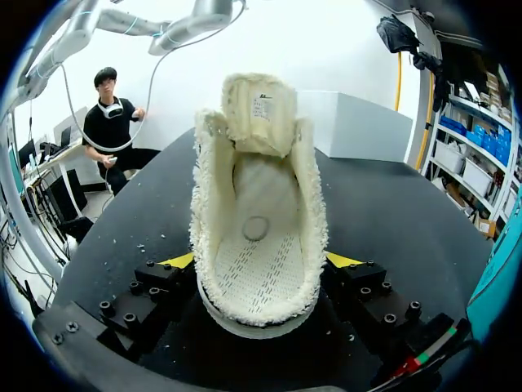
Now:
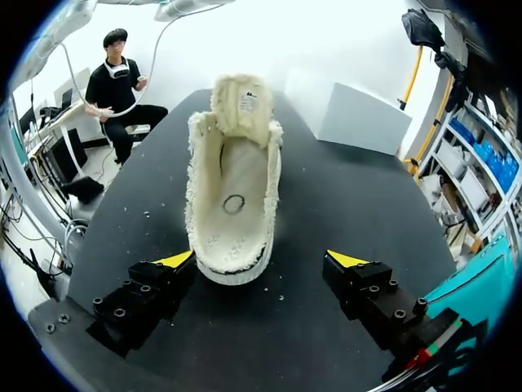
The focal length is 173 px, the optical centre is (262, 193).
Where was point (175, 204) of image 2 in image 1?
[179, 235]
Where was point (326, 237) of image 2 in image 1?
[374, 250]
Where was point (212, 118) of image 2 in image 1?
[222, 121]
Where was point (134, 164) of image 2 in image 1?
[129, 193]
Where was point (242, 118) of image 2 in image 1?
[256, 127]
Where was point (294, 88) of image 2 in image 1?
hidden
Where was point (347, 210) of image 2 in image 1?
[384, 218]
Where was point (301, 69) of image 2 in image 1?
[297, 92]
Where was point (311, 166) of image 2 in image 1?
[331, 181]
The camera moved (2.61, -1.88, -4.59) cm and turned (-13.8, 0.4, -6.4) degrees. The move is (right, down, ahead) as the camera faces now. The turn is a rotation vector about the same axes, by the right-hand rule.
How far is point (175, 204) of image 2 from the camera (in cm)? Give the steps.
In image 1: (179, 235)
Lens distortion: too large to triangulate
Depth by eye ~ 19.4 cm
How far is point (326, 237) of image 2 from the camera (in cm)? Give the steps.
In image 1: (374, 250)
Lens distortion: too large to triangulate
Depth by eye ~ 19.3 cm
